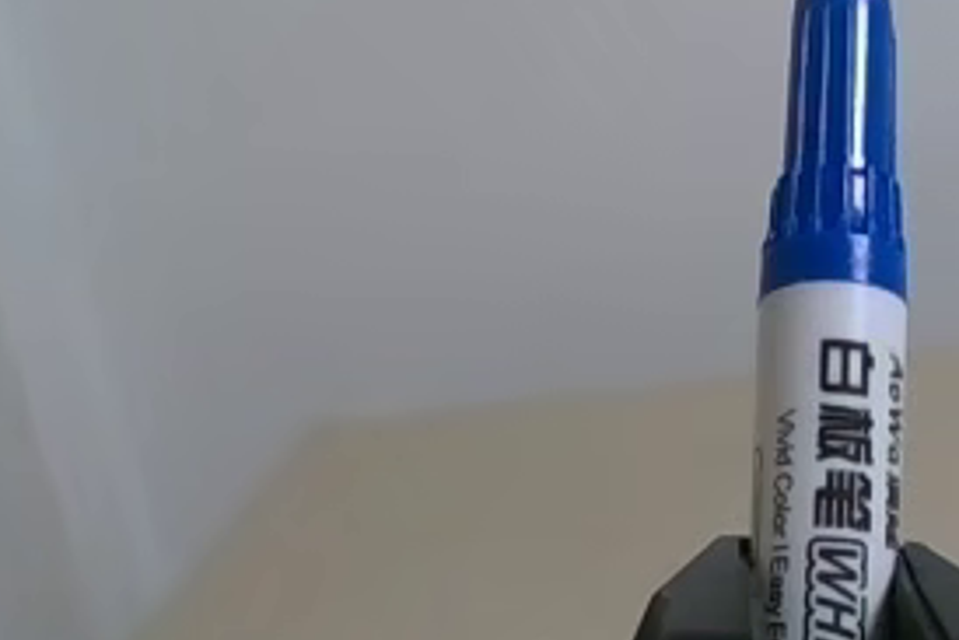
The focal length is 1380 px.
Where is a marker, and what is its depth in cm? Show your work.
Location: (827, 554)
Opposite edges: (757, 571), (893, 572)
Span in pixels = √((893 − 757)² + (572 − 571)²) = 136 px
True span ≈ 1.2 cm
Distance = focal length × true span ÷ span in pixels = 1380 × 1.2 ÷ 136 = 12.2 cm
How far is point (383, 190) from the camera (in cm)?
89.7
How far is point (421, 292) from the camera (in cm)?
92.1
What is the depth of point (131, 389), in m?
0.947
